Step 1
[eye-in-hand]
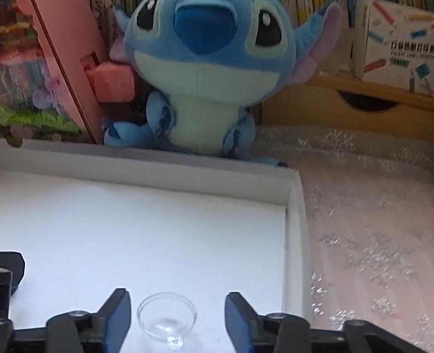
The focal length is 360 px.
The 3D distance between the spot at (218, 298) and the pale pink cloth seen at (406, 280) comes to 13.7 cm.
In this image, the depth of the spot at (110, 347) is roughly 8.6 cm.
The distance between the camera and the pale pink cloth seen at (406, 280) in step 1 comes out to 22.7 cm.
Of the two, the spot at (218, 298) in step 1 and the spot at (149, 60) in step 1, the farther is the spot at (149, 60) in step 1.
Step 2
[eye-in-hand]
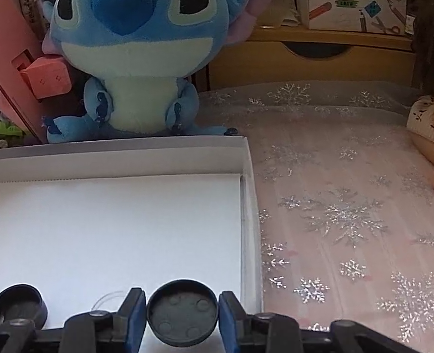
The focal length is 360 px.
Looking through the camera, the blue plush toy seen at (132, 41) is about 24.6 cm away.
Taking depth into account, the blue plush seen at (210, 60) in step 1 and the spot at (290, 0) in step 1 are 20.4 cm apart.
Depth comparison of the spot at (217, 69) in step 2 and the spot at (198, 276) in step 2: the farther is the spot at (217, 69) in step 2.
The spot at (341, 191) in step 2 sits 26.7 cm from the camera.
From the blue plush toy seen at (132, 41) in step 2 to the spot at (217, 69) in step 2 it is 13.7 cm.
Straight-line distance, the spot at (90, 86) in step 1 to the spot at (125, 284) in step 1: 20.4 cm.
